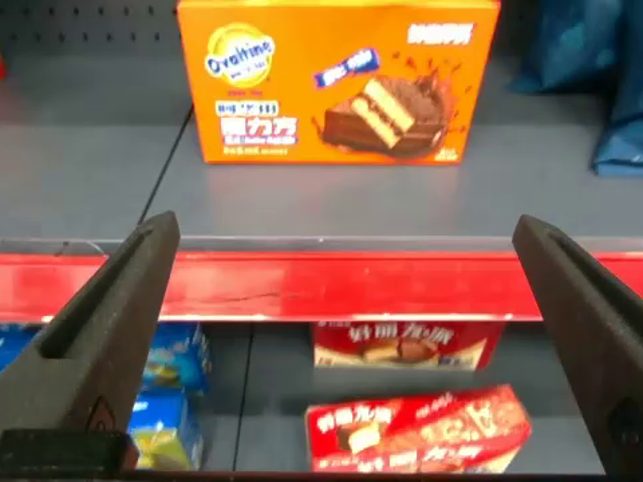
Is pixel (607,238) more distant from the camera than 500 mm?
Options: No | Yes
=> No
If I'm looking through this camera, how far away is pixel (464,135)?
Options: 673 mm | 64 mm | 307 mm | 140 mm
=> 307 mm
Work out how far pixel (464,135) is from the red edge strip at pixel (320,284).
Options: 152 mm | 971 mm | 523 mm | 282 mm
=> 152 mm
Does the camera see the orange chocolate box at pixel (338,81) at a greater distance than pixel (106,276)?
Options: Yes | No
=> Yes
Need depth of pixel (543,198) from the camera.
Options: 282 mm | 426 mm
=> 282 mm
